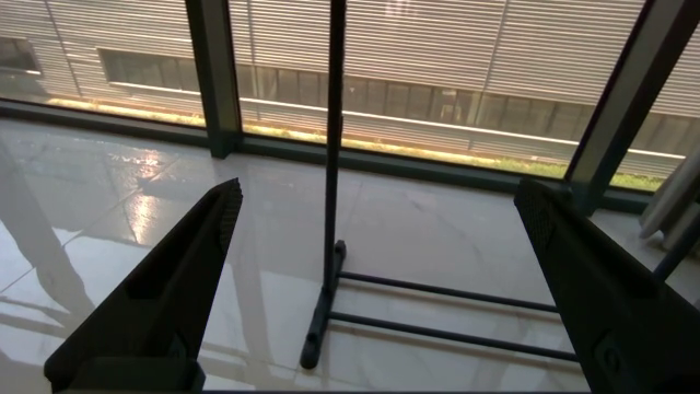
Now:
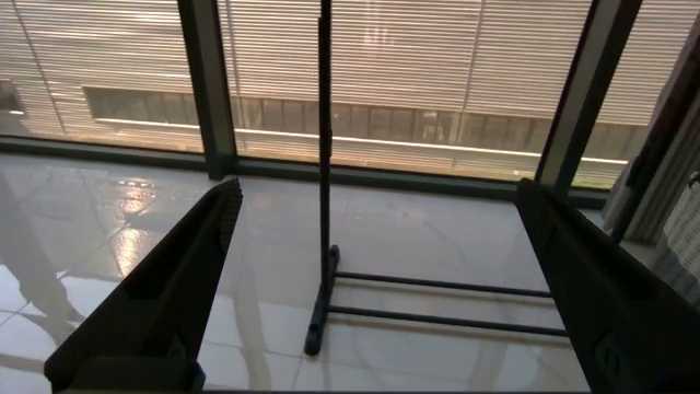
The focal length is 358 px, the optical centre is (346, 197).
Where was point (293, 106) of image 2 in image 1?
[309, 77]
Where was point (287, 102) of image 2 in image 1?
[302, 73]
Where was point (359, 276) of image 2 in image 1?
[365, 278]
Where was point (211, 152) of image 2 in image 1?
[214, 128]
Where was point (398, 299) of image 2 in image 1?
[405, 307]
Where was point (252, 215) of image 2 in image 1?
[253, 199]
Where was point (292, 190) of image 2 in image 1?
[300, 174]
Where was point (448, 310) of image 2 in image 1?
[461, 324]
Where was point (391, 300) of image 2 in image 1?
[397, 308]
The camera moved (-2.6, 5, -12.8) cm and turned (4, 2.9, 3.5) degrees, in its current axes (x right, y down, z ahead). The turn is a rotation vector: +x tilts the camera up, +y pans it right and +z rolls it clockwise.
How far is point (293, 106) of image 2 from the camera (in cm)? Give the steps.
Match in image 1: (309, 77)
Lens distortion: small
Without the rotation = (309, 77) rotated by (-4, -2.9, -3.5) degrees = (285, 106)
Disparity in x = 285 - 293 = -8 px, too small to triangulate
Depth ~ 154.1 cm
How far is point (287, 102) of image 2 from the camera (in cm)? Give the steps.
Match in image 1: (302, 73)
Lens distortion: small
Without the rotation = (302, 73) rotated by (-4, -2.9, -3.5) degrees = (278, 103)
Disparity in x = 278 - 287 = -9 px, too small to triangulate
Depth ~ 153.5 cm
